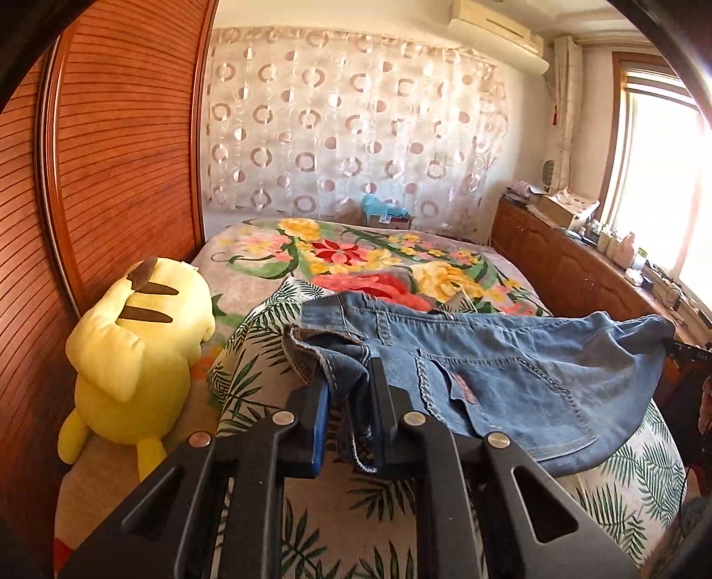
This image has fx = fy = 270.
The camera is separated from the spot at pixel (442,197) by 187.5 centimeters.
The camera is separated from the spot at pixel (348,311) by 25.3 centimeters.
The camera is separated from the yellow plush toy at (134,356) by 28.6 centimeters.
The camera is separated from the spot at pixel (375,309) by 25.9 centimeters.
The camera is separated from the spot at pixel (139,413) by 28.6 centimeters.
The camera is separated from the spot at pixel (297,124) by 155.4 centimeters.
